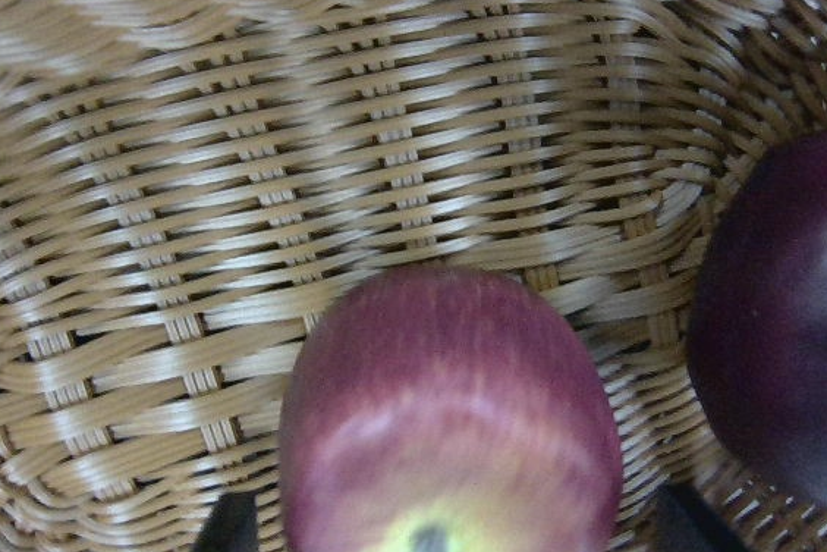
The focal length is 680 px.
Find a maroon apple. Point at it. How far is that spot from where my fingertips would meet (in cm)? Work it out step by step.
Where the fingertips would meet: pixel (453, 510), depth ≈ 16.0 cm
Maroon apple: pixel (795, 320), depth ≈ 13.5 cm
Forward = object depth - fingertip depth = 13.5 - 16.0 = -2.5 cm
Right of the fingertips ≈ 6.6 cm
Down from the fingertips ≈ -4.7 cm
Straight-line distance = √(forward² + right² + down²) = √((-2.5)² + 6.6² + (-4.7)²) = 8.5 cm
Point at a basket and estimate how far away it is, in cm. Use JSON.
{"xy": [296, 201], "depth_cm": 16.9}
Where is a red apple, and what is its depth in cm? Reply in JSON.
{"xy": [450, 466], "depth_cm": 12.5}
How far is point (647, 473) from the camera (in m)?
0.214
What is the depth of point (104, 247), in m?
0.166
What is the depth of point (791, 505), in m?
0.206
